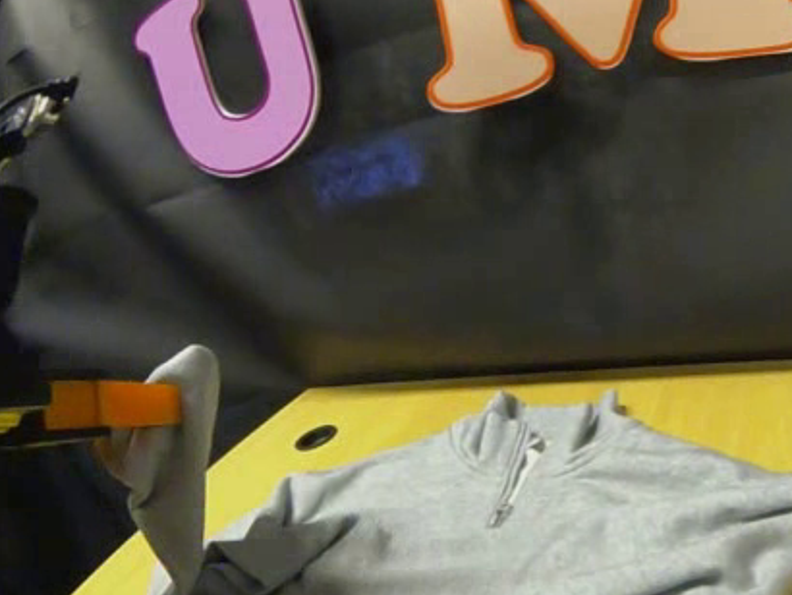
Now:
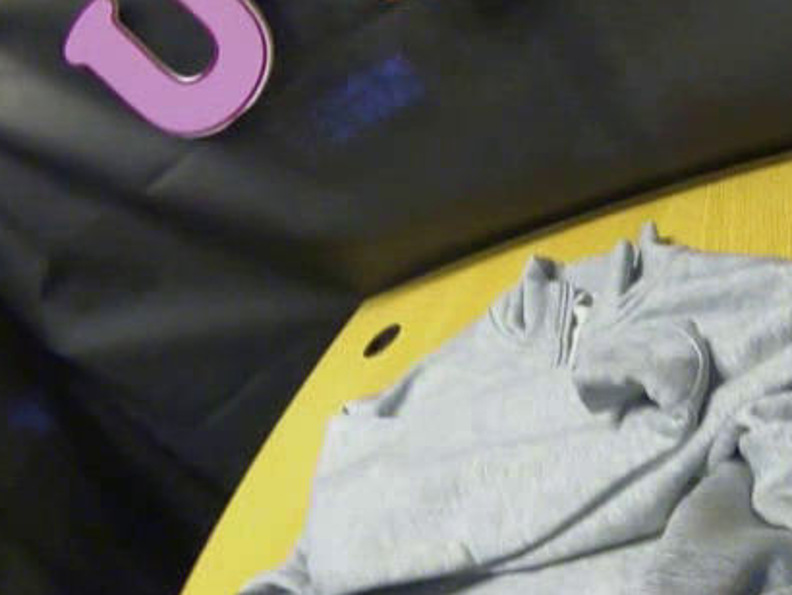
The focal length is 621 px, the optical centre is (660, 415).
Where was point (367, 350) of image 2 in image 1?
[300, 442]
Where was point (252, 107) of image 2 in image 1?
[275, 167]
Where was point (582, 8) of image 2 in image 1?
[604, 179]
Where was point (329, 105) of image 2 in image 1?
[345, 194]
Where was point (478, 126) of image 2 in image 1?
[471, 261]
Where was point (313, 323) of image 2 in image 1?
[256, 394]
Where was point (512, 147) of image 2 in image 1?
[495, 290]
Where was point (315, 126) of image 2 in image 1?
[324, 209]
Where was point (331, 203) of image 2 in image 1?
[312, 288]
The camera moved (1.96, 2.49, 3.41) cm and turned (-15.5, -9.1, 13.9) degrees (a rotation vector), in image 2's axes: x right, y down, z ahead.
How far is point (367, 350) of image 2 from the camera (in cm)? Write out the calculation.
In image 1: (300, 442)
Lens distortion: too large to triangulate
Depth by eye ≈ 66.6 cm
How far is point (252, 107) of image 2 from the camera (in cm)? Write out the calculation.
In image 1: (275, 167)
Lens distortion: too large to triangulate
Depth by eye ≈ 46.3 cm
